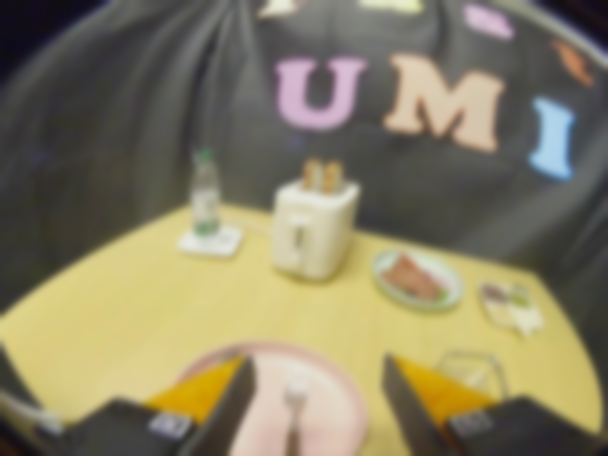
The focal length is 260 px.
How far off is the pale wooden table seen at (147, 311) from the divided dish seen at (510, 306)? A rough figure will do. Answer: 71 centimeters
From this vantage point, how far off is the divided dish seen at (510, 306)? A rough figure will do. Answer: I'd estimate 40 centimeters.
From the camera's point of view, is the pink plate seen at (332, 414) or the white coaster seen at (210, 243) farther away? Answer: The white coaster, it's more distant.
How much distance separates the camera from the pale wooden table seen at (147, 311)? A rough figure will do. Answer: 35 centimeters.
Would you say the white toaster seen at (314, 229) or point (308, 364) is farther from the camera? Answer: the white toaster seen at (314, 229)
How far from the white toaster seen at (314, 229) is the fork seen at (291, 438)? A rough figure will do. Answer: 36 centimeters or so.
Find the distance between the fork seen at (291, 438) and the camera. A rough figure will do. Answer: Roughly 18 centimeters.
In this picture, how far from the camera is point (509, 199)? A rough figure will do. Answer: The camera is 60 centimeters from point (509, 199).
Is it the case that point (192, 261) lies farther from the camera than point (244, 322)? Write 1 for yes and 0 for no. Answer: 1
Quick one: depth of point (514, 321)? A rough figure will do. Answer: Point (514, 321) sits about 35 centimeters away.
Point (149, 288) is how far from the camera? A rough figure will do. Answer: Approximately 41 centimeters.
